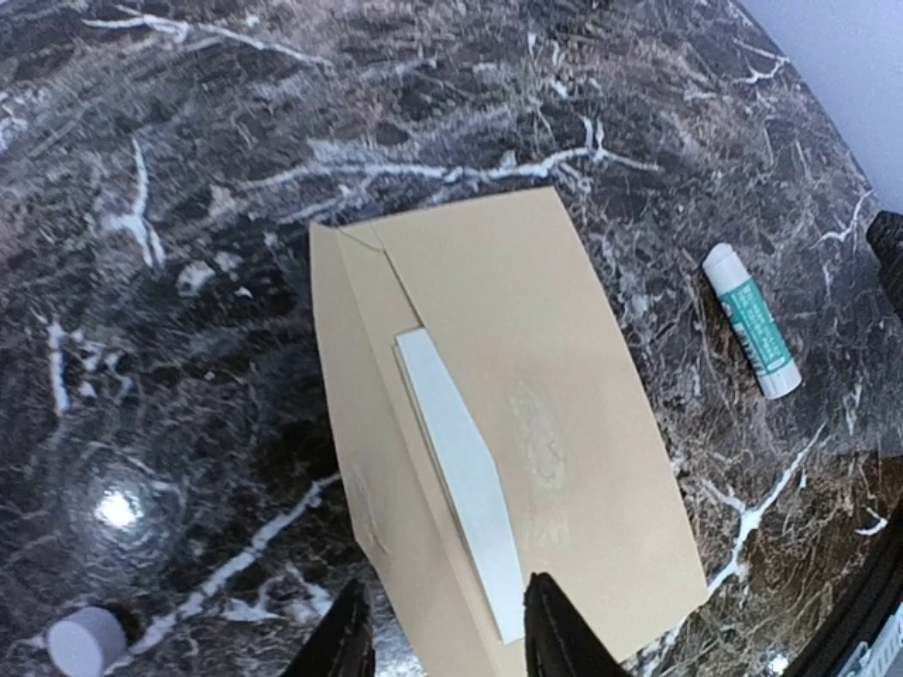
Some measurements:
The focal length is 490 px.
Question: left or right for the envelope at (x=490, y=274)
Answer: Right.

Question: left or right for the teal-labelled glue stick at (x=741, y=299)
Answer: Right.

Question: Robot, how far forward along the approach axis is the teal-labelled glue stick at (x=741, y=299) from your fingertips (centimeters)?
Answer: Approximately 15.1 cm.

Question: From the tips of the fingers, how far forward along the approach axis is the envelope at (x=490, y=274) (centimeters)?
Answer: Approximately 13.8 cm.

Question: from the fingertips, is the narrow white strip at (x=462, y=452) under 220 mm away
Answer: Yes.

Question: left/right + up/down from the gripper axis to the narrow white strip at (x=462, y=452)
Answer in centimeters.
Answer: 0.6 cm to the right; 2.6 cm down.

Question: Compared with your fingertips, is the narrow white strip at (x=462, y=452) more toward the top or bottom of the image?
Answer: Top.

